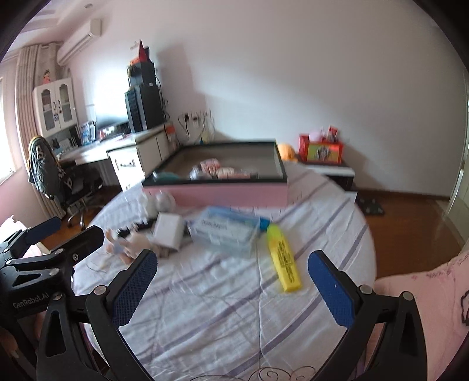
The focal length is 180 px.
1. I'm about to grab the yellow highlighter located at 284,263. How wide is it? (in cm) Reply in plain English.
I'd put it at 2.7 centimeters.
2. Of the two, the yellow highlighter located at 284,263 and the white square block located at 170,231, which is closest to the camera? Reply in plain English.
Should be the yellow highlighter.
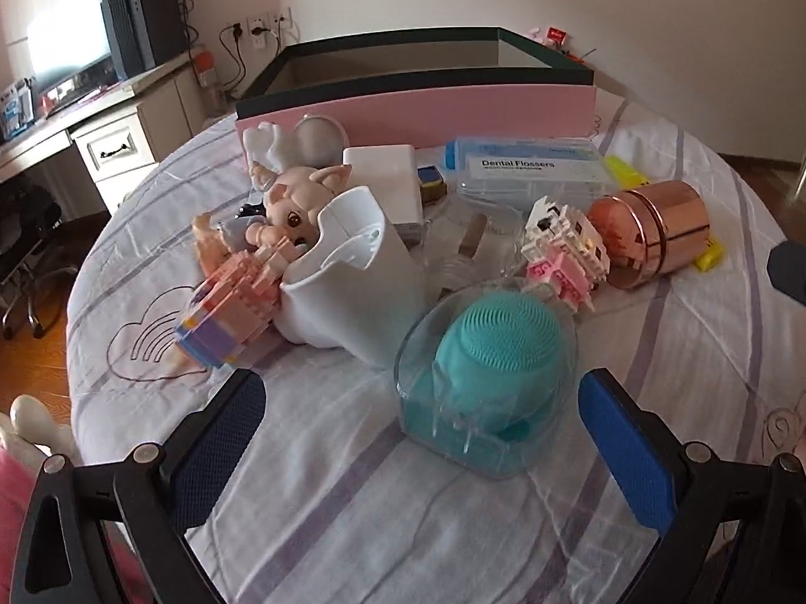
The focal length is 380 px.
3. I'm about to grab the white scoop-shaped holder located at 352,276. How wide is it? (in cm) Reply in plain English.
I'd put it at 5.0 centimeters.
4. Of the two, the pig doll located at 294,204 and the white scoop-shaped holder located at 352,276, which is closest to the camera? Reply in plain English.
Should be the white scoop-shaped holder.
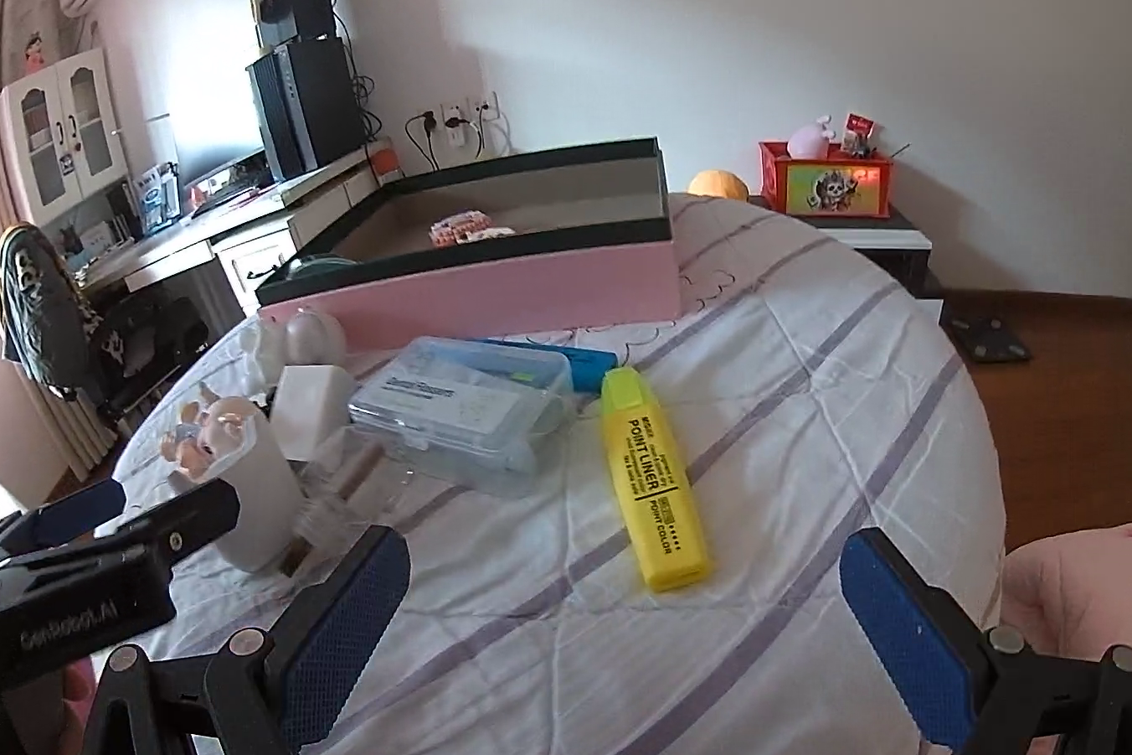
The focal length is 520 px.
5. Of the two, the striped white cloth located at 630,734 and the yellow highlighter located at 650,478, which is closest to the camera? Reply in plain English.
Should be the striped white cloth.
